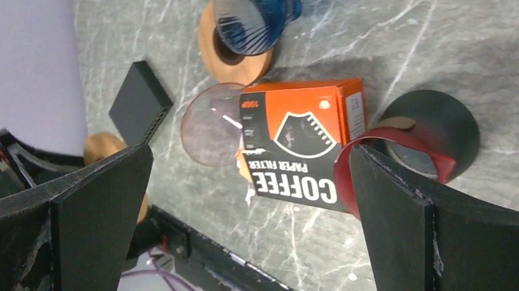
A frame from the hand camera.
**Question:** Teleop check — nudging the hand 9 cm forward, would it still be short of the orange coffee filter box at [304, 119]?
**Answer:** yes

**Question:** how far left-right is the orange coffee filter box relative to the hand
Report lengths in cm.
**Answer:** 4.6 to the right

